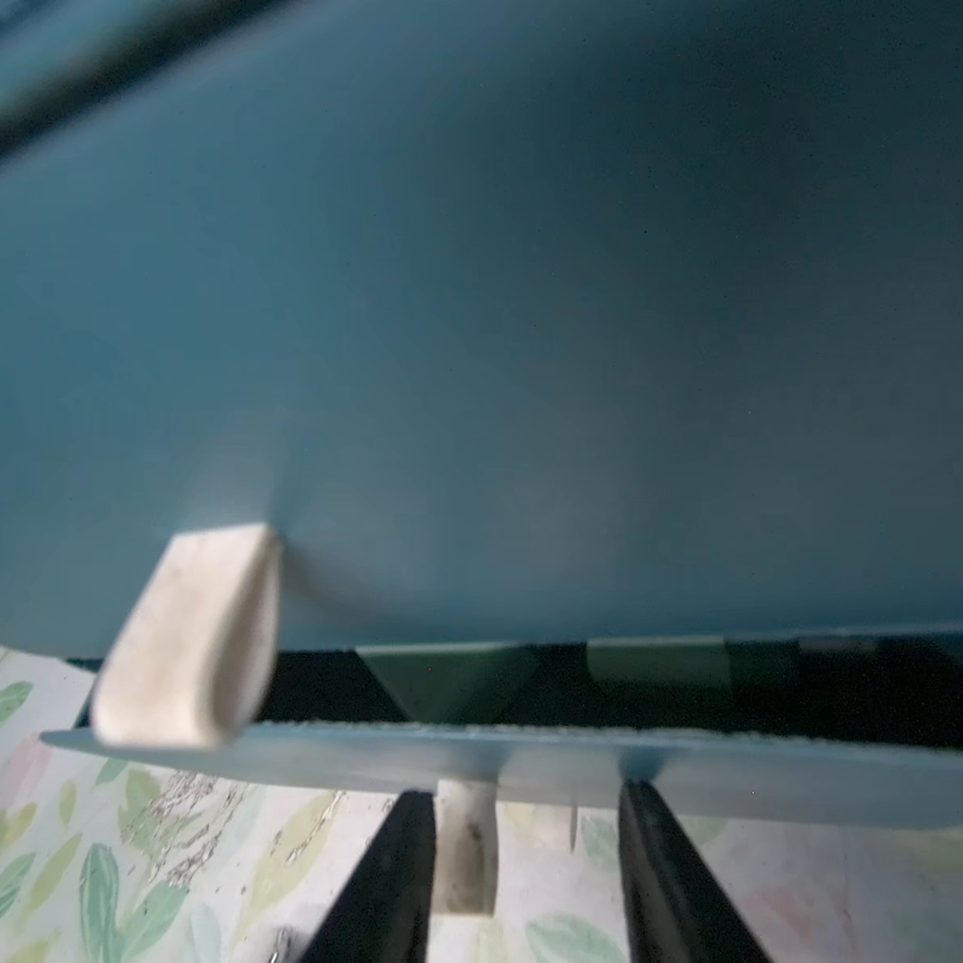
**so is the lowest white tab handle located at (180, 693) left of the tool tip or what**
Yes

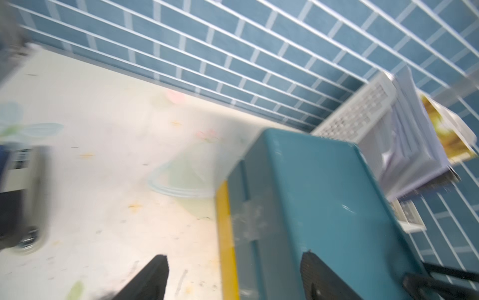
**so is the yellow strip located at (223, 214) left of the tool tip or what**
Yes

